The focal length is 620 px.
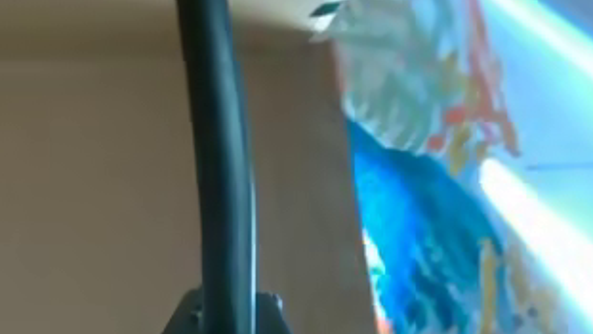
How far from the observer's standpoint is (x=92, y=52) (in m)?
0.969

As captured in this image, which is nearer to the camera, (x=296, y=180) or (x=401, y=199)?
(x=296, y=180)

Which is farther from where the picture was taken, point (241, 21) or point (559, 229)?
point (559, 229)

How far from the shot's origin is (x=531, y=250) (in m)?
2.314

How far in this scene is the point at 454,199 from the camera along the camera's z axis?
229.2cm

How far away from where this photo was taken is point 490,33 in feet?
8.023

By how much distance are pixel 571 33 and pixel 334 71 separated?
1805 millimetres

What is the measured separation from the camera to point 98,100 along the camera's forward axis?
3.233ft

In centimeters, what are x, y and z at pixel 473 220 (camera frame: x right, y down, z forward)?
(61.9, 18.2, 229.0)

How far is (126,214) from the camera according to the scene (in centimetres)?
96.2

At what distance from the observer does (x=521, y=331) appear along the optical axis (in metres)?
2.261

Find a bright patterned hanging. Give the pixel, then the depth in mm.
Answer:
(424, 81), 2357 mm

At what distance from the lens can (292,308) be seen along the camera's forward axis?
991 mm

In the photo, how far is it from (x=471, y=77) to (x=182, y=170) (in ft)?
5.488

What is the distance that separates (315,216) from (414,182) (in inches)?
51.53

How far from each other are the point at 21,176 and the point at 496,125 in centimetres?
186.7

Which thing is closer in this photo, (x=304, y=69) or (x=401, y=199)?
(x=304, y=69)

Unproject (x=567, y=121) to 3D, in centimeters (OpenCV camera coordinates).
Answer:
(101.7, -18.0, 244.2)
